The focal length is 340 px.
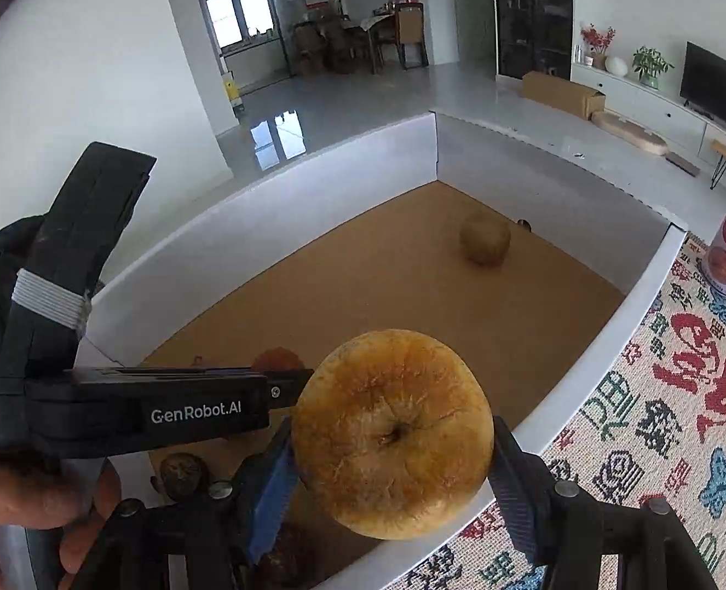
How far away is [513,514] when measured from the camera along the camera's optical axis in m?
0.07

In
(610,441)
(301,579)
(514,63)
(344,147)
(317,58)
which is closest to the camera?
(301,579)

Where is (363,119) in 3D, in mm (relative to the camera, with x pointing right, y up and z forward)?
(-17, 1294, 2234)

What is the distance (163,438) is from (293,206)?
28.2cm

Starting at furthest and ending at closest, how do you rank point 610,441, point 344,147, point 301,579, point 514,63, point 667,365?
point 514,63
point 344,147
point 667,365
point 610,441
point 301,579

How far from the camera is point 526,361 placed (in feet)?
0.76

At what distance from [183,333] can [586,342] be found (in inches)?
14.86

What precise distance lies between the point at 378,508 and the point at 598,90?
117.60 inches

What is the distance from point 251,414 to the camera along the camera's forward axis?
0.332ft

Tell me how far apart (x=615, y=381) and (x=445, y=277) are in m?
0.18

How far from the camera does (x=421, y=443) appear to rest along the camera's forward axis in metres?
0.09

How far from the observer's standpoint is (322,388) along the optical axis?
3.84 inches

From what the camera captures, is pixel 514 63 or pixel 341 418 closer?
pixel 341 418

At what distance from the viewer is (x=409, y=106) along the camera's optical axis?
7.512 feet

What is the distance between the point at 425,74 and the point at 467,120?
11.561 ft

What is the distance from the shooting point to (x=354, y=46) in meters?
3.32

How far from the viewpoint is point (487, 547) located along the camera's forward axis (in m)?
0.16

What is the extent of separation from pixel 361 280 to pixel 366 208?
0.364ft

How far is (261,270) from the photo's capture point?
347mm

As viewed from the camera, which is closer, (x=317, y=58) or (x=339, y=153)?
(x=339, y=153)

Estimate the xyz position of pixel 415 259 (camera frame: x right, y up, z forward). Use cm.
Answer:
(5.0, 3.5, 32.1)

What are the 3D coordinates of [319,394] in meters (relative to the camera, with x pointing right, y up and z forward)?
(-0.013, -0.029, 0.097)

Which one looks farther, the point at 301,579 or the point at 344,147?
the point at 344,147
